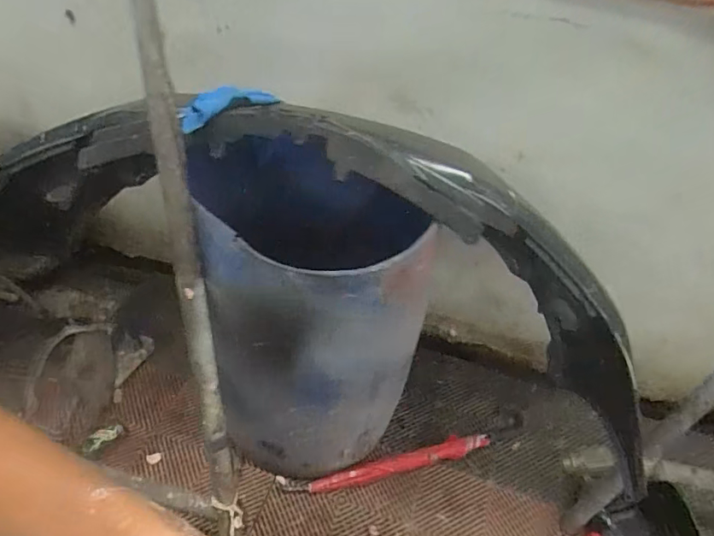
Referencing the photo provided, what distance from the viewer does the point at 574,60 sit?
1.178 metres

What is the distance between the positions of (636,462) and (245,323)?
925 mm

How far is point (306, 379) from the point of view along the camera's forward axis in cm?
102.4

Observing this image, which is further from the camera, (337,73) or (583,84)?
(337,73)

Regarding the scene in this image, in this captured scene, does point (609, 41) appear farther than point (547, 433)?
No

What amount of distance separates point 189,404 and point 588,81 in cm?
144.8

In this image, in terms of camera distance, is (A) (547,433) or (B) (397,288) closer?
(B) (397,288)

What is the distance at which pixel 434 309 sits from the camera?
1924mm

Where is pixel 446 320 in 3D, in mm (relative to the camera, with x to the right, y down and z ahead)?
(345, 202, 1931)

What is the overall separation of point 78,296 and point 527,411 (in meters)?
1.674

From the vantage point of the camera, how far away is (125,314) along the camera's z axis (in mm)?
1851

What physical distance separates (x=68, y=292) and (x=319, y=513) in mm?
1252

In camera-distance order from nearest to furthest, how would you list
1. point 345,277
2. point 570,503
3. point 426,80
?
point 345,277, point 426,80, point 570,503

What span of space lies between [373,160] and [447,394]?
3.386 ft

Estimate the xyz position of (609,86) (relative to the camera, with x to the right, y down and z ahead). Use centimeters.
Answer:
(61.5, -44.1, 122.3)

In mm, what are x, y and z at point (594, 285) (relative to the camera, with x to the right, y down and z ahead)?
(486, 37, 1027)

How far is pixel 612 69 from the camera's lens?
1.187 meters

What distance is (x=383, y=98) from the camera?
1.355 meters

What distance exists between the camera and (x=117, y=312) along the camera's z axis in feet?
6.074

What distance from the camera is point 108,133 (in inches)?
41.79

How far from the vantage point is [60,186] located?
1.393m

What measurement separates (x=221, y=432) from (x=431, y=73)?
980 mm

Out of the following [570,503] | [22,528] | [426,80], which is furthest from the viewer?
[570,503]
